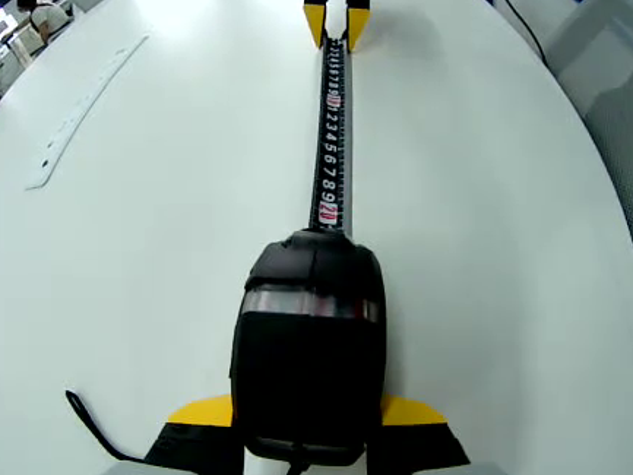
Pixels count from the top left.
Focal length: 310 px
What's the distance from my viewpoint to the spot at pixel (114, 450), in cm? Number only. 12.0
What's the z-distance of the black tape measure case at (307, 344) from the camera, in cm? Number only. 7.2
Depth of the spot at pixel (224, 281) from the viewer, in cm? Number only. 17.0
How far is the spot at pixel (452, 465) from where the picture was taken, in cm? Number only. 5.9
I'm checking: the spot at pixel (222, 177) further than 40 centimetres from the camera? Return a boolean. false
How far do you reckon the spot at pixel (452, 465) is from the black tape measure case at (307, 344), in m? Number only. 0.053
